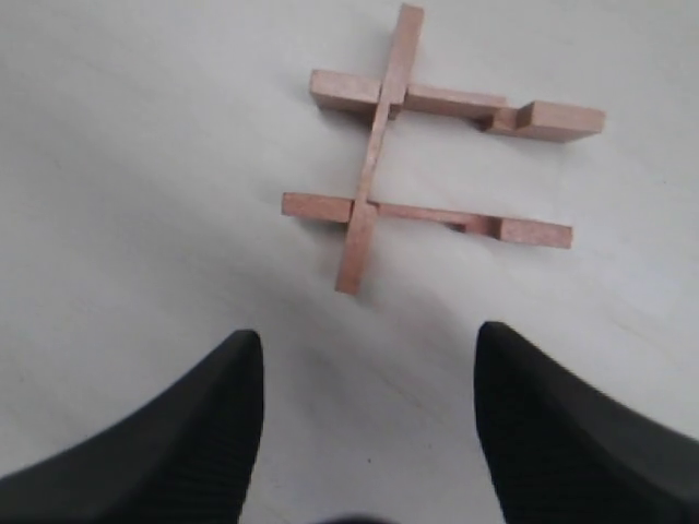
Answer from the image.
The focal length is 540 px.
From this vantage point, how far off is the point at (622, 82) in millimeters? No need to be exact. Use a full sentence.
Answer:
The photo places the point at (622, 82) at a depth of 159 mm.
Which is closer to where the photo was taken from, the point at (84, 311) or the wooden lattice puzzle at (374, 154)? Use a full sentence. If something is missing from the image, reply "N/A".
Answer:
Looking at the point at (84, 311) and the wooden lattice puzzle at (374, 154), what sits nearer the lens is the wooden lattice puzzle at (374, 154).
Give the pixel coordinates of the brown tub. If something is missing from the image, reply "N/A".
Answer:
N/A
